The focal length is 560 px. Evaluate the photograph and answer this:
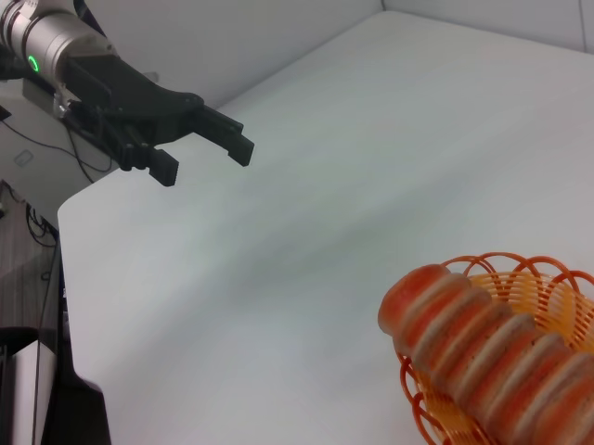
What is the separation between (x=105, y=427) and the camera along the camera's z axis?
1.586 feet

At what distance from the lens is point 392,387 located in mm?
367

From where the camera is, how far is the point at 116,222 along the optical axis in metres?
0.727

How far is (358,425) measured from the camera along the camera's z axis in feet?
1.169

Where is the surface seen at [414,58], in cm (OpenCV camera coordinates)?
(14.3, -21.3, 72.7)

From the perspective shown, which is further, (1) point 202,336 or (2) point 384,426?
(1) point 202,336

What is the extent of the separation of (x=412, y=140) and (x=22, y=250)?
2.289m

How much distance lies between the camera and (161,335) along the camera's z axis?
1.678 feet

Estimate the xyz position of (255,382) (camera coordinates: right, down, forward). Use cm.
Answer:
(-3.5, 11.9, 42.1)

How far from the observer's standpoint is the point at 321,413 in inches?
14.74

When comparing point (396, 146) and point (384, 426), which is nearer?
point (384, 426)

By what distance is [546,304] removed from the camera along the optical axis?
336 millimetres

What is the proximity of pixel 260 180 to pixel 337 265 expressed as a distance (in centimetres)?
20.9

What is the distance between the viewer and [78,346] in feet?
1.808

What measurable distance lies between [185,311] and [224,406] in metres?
0.130

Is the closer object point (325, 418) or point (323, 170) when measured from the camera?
point (325, 418)

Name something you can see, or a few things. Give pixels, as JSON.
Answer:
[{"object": "bread", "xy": [483, 344]}, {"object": "basket", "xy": [543, 279]}]

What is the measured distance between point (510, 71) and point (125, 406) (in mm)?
500
